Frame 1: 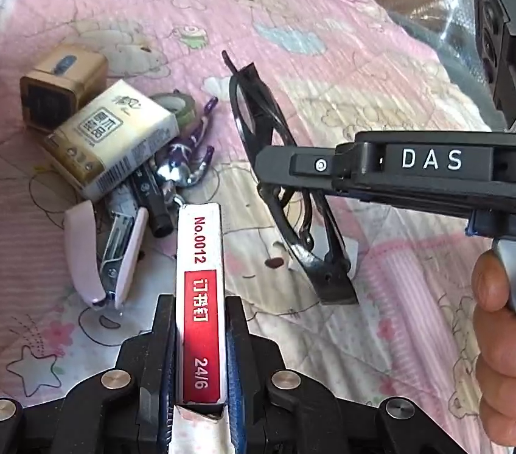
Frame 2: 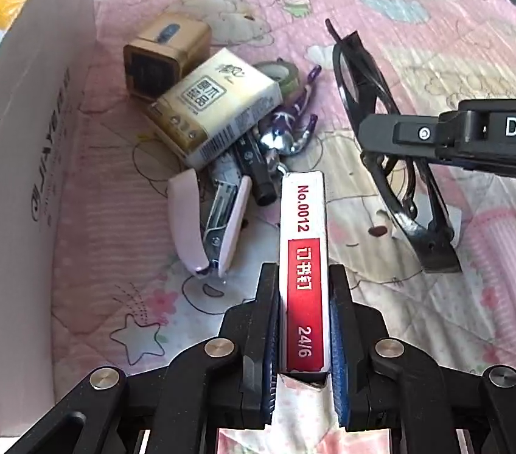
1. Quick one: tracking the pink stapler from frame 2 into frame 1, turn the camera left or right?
Left.
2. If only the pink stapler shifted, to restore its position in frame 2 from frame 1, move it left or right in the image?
Right.
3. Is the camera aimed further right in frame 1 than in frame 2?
Yes.
